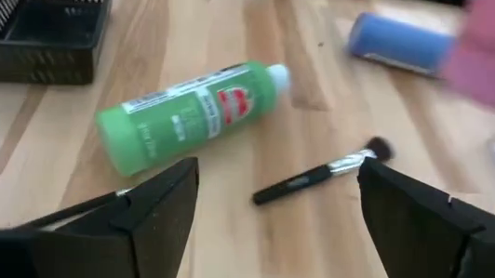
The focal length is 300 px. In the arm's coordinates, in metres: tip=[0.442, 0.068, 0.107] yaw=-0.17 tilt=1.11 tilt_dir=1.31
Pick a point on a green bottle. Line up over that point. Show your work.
Green bottle: at (188, 115)
Going straight down, the gripper lands at: (233, 268)
Offset right in the image: about -0.042 m
Offset up in the image: about 0.085 m
Image right, in the arm's axes = (cos(yaw), sin(yaw)) = (cos(-0.17), sin(-0.17)) = (0.986, -0.169)
Image up, in the arm's axes = (-sin(yaw), cos(yaw)) = (0.169, 0.986)
Move = offset right * image right + offset up * image up = -0.042 * (0.986, -0.169) + 0.085 * (0.169, 0.986) = (-0.027, 0.091) m
New position = tip + move = (0.442, 0.068) + (-0.027, 0.091) = (0.415, 0.159) m
Distance to move = sqrt((-0.027)^2 + 0.091^2) = 0.095 m
Lined up before the move (within 0.02 m)? 0.095 >= 0.02, so no
